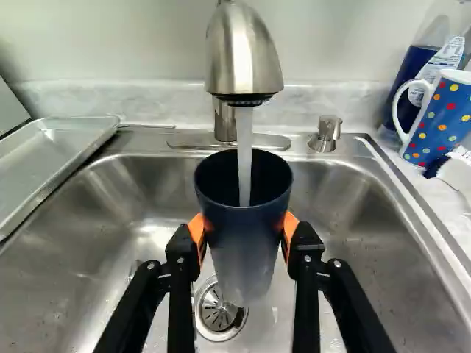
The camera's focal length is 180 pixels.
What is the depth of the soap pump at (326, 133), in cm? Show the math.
Real span ≈ 4.1 cm
Edges: (318, 130), (338, 139)
Apparent span = √((338 − 318)² + (139 − 130)²) = 22 px
Depth = focal length × real span / apparent span = 180 × 4.1 / 22 = 33.5 cm
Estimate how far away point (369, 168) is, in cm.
31.3
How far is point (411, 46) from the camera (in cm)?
27.5
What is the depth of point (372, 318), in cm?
8.7
